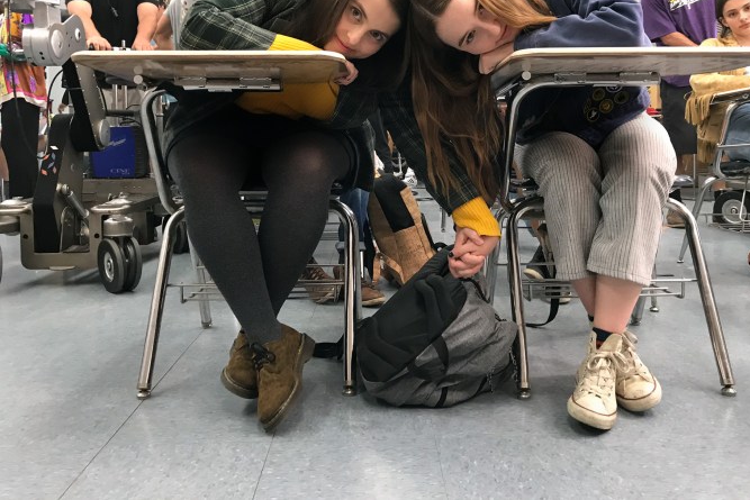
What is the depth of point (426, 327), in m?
1.12
